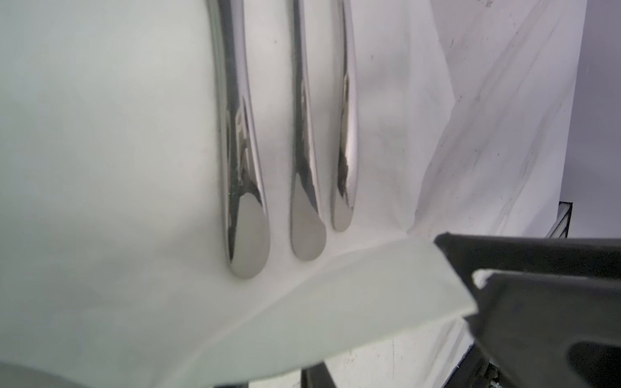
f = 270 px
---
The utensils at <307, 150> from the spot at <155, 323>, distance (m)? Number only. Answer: 0.078
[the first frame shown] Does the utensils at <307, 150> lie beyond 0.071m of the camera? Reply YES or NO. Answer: YES
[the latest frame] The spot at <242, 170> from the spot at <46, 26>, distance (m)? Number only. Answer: 0.057
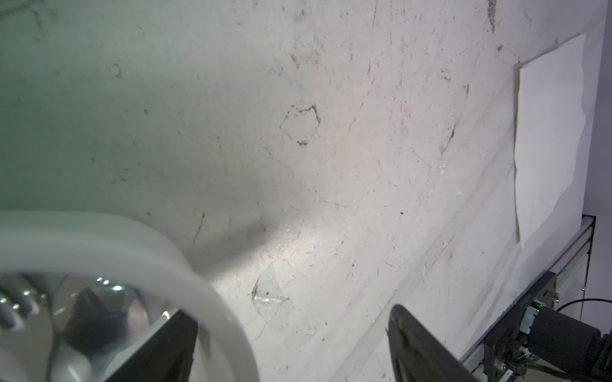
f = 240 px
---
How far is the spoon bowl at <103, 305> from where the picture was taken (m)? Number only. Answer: 0.094
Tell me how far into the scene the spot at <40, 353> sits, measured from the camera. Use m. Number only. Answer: 0.085
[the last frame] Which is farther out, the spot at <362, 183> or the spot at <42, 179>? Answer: spot at <362, 183>
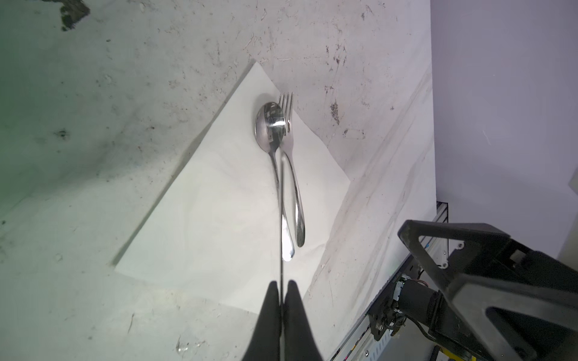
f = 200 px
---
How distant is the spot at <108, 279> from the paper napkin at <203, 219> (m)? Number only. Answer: 0.072
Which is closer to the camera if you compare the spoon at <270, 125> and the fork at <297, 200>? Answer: spoon
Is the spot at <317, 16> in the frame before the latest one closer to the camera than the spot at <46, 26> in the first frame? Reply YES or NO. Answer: NO
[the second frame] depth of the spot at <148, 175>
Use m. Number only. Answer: 0.097
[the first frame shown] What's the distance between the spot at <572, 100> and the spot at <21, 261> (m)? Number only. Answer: 0.559
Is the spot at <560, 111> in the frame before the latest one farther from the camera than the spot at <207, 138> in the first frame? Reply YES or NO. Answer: YES
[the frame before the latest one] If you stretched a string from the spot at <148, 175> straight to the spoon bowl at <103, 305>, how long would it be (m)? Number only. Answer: 0.053
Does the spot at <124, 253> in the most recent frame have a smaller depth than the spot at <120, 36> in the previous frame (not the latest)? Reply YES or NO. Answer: NO
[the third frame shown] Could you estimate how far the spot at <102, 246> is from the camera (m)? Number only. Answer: 0.140
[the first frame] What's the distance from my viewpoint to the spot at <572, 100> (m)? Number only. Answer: 0.412
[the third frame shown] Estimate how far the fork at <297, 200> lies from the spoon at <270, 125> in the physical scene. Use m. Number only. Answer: 0.091
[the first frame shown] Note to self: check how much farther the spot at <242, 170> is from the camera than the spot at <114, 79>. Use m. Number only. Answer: 0.027
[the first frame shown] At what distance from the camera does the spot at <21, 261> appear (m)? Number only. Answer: 0.057
